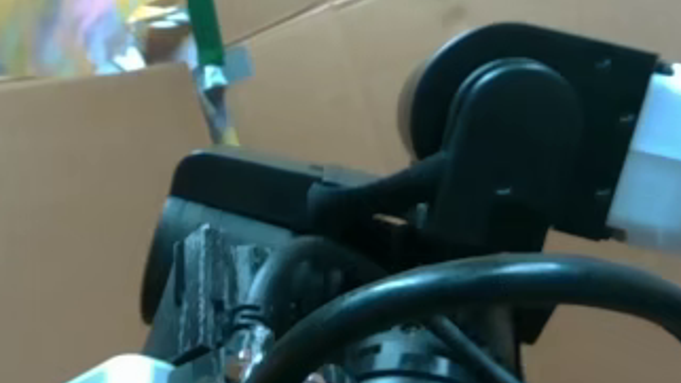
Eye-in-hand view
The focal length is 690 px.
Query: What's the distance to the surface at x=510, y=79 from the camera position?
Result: 20.4cm.
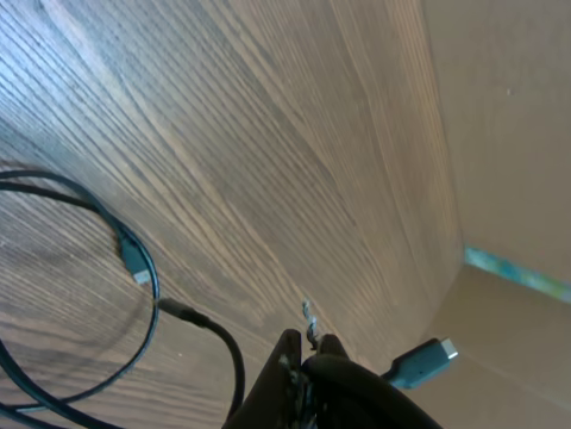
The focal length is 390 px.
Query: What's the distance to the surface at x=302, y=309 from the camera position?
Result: 49.2cm.
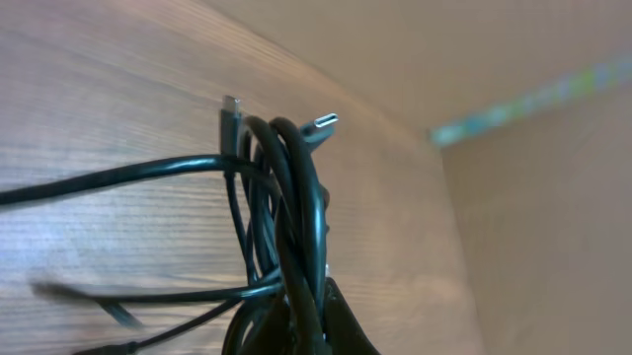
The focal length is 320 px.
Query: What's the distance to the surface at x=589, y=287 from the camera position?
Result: 60.9cm.
